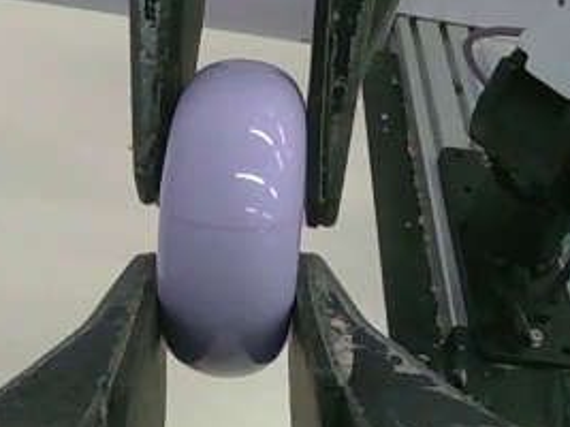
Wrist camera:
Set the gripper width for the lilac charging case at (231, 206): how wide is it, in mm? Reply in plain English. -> The breadth of the lilac charging case at (231, 206) is about 20 millimetres.
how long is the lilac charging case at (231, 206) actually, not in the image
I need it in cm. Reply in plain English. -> The actual length of the lilac charging case at (231, 206) is close to 5 centimetres.
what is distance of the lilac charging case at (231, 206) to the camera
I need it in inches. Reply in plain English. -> Along the camera's viewing axis, the lilac charging case at (231, 206) is 4 inches out.
